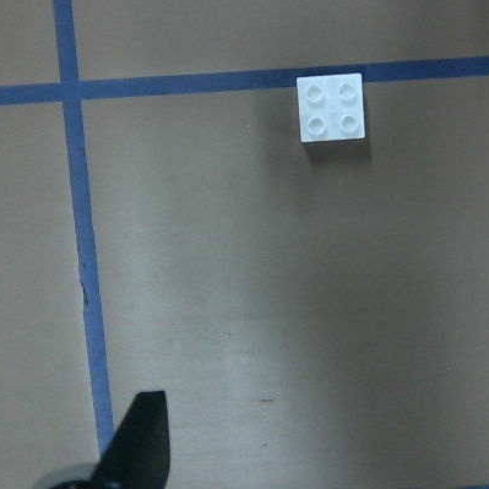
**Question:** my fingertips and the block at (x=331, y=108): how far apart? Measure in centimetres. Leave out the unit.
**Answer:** 15.5

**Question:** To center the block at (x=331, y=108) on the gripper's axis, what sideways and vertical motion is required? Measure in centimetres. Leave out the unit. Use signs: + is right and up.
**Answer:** (0.6, 8.7)

